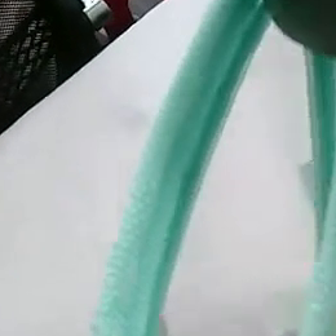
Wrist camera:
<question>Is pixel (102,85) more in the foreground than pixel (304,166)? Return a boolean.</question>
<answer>False</answer>
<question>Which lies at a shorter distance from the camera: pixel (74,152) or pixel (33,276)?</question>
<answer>pixel (33,276)</answer>
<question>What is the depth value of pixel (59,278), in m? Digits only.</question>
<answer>0.370</answer>
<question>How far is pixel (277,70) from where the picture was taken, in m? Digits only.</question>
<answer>0.419</answer>
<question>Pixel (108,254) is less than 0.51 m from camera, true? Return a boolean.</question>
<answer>True</answer>
